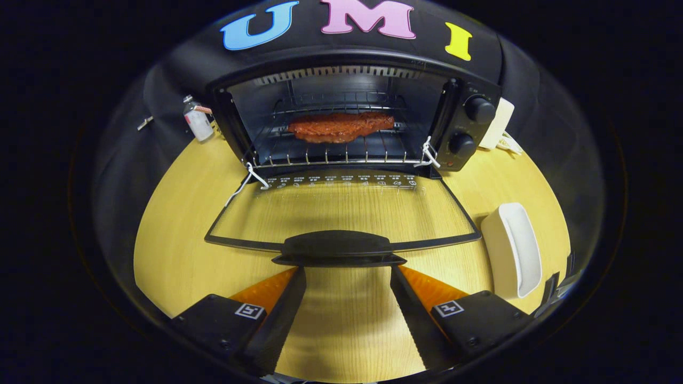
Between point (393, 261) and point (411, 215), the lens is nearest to point (393, 261).
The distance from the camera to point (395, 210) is 20.8cm.
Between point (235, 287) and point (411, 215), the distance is 24.1cm.
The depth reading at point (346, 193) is 22.5cm.
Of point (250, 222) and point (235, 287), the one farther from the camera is point (250, 222).
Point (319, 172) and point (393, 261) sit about 16.2cm from each other.
